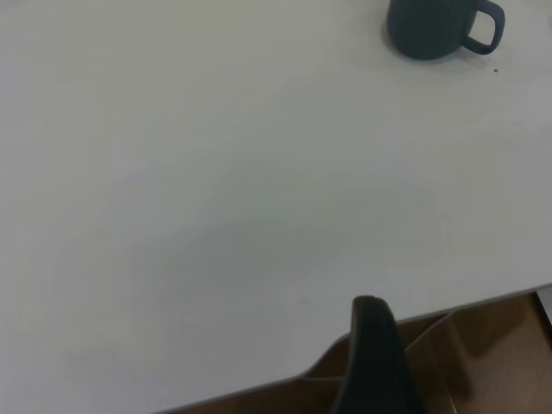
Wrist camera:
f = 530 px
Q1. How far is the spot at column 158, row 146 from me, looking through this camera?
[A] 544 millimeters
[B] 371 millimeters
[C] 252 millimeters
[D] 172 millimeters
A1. A

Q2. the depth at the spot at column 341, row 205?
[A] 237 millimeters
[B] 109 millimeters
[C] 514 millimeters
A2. C

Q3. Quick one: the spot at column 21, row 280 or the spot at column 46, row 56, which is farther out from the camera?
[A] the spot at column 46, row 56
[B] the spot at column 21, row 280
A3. A

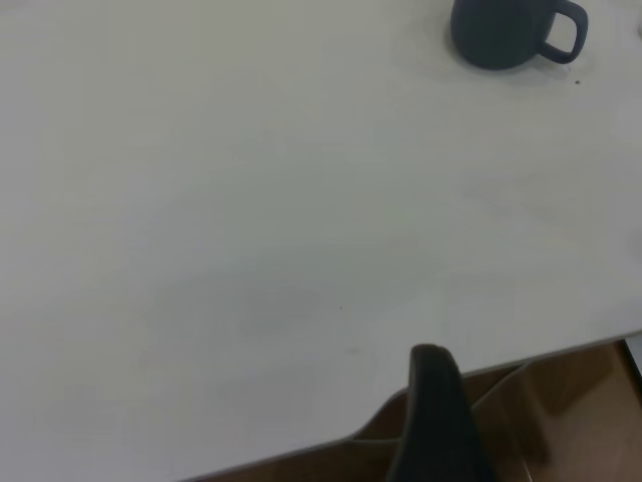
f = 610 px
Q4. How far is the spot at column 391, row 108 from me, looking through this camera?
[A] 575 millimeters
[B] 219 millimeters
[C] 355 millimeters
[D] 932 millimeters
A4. A

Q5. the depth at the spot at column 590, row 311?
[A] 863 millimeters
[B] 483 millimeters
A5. B

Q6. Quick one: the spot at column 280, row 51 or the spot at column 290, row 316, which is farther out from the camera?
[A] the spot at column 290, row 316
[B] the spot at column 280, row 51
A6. B

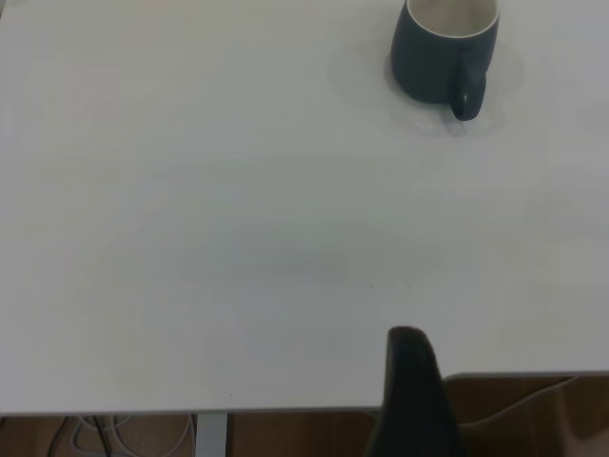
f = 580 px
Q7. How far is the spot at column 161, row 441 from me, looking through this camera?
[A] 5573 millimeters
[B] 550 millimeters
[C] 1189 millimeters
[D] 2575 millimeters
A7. C

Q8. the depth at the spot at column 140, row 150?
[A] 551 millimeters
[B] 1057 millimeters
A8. A

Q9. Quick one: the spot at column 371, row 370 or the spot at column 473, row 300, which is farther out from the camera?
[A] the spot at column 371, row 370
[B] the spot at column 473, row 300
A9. B

